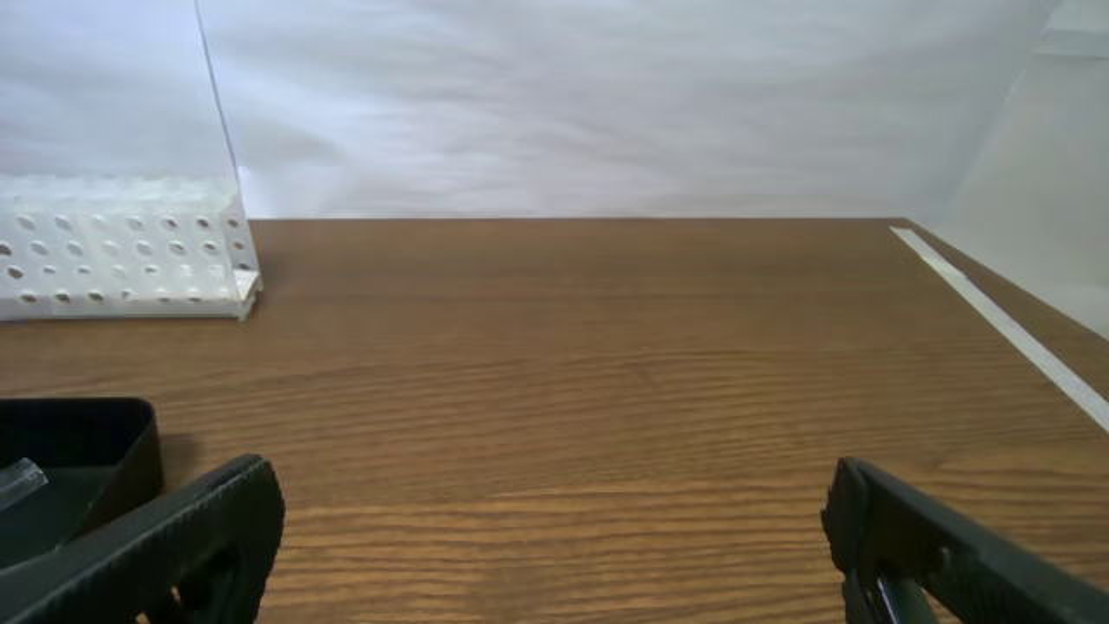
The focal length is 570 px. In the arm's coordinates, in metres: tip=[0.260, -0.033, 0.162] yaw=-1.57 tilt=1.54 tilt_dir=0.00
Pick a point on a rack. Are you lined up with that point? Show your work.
Rack: at (122, 252)
Going straight down, the gripper lands: below the image
Offset right in the image ≈ -0.309 m
Offset up in the image ≈ 0.295 m
Image right, in the arm's axes = (cos(yaw), sin(yaw)) = (cos(-1.57), sin(-1.57)) = (0.001, -1.000)
Image up, in the arm's axes = (-sin(yaw), cos(yaw)) = (1.000, 0.001)
Move = offset right · image right + offset up · image up = -0.309 · (0.001, -1.000) + 0.295 · (1.000, 0.001) = (0.295, 0.309) m
Target = tip + move = (0.260, -0.033) + (0.295, 0.309) = (0.555, 0.276) m
Length of the move = √(0.295² + 0.309²) = 0.427 m
Lined up (within 0.02 m)? 0.427 ≥ 0.02, so no
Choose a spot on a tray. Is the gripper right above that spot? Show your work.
Tray: at (78, 441)
Going straight down, the gripper lands: below the image
Offset right in the image ≈ -0.258 m
Offset up in the image ≈ 0.160 m
Image right, in the arm's axes = (cos(yaw), sin(yaw)) = (cos(-1.57), sin(-1.57)) = (0.001, -1.000)
Image up, in the arm's axes = (-sin(yaw), cos(yaw)) = (1.000, 0.001)
Move = offset right · image right + offset up · image up = -0.258 · (0.001, -1.000) + 0.160 · (1.000, 0.001) = (0.160, 0.258) m
Target = tip + move = (0.260, -0.033) + (0.160, 0.258) = (0.420, 0.225) m
Length of the move = √(0.160² + 0.258²) = 0.304 m
Lined up (within 0.02 m)? 0.304 ≥ 0.02, so no
